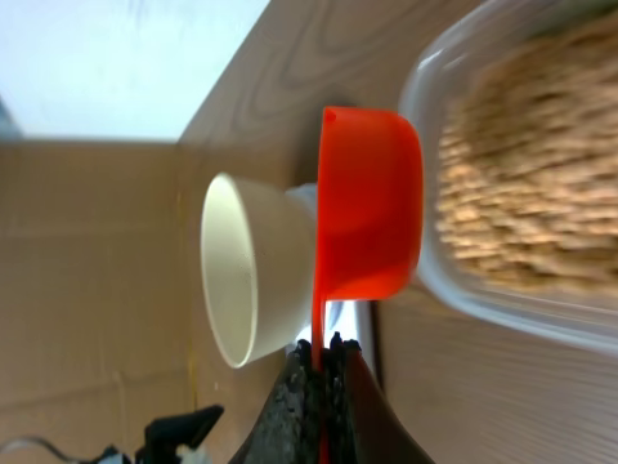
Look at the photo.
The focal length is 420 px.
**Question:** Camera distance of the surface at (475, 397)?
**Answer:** 25.8 cm

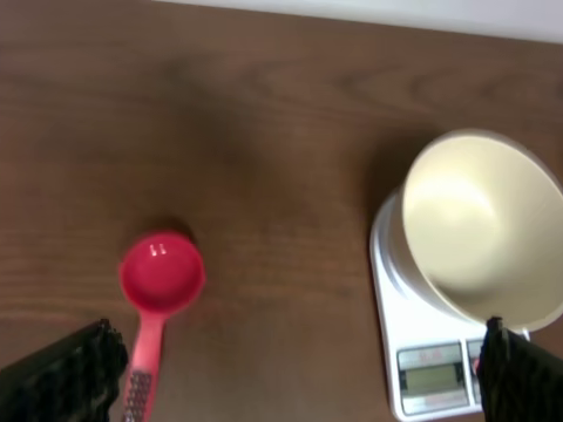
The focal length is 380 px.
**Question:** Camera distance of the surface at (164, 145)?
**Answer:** 38.9 cm

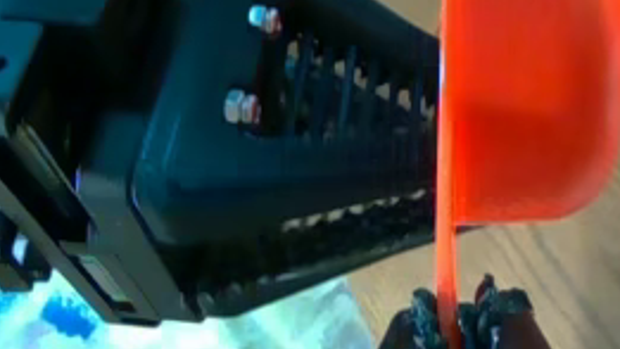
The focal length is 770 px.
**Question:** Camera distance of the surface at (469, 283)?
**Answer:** 63.6 cm

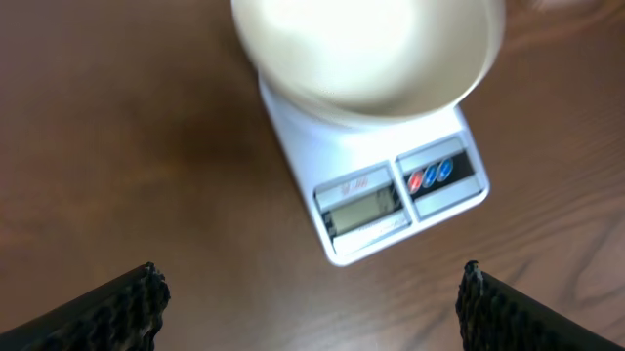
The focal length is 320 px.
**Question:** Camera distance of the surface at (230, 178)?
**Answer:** 26.0 cm

